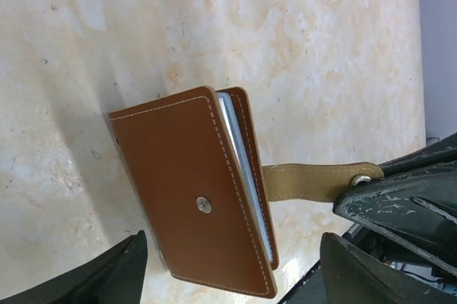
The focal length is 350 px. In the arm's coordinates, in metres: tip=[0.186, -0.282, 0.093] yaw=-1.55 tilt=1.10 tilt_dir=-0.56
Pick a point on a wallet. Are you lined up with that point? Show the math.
Wallet: at (206, 188)
Going straight down, the gripper lands at: (130, 226)
Gap right in the image ~ 0.002 m
Gap up in the image ~ 0.023 m
Image right, in the arm's axes = (cos(yaw), sin(yaw)) = (cos(-1.55), sin(-1.55)) = (0.021, -1.000)
Image up, in the arm's axes = (-sin(yaw), cos(yaw)) = (1.000, 0.021)
Move = gap right * image right + gap up * image up = 0.002 * (0.021, -1.000) + 0.023 * (1.000, 0.021) = (0.023, -0.002) m
New position = tip + move = (0.186, -0.282) + (0.023, -0.002) = (0.209, -0.284) m
Length of the move = sqrt(0.023**2 + (-0.002)**2) = 0.023 m
Lined up (within 0.02 m)? 0.023 >= 0.02, so no
